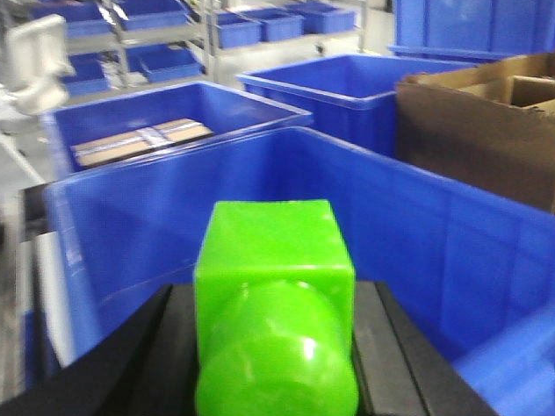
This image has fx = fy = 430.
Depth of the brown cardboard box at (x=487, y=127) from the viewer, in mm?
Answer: Close to 540 mm.
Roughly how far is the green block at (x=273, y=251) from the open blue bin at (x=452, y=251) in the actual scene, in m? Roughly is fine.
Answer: Straight line: 0.36 m.
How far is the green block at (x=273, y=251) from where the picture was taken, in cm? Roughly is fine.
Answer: Estimated at 9 cm.
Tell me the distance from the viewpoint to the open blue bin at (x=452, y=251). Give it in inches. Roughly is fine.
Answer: The open blue bin at (x=452, y=251) sits about 16 in away.
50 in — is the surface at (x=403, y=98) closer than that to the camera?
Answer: Yes
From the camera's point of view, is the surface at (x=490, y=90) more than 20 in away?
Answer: Yes
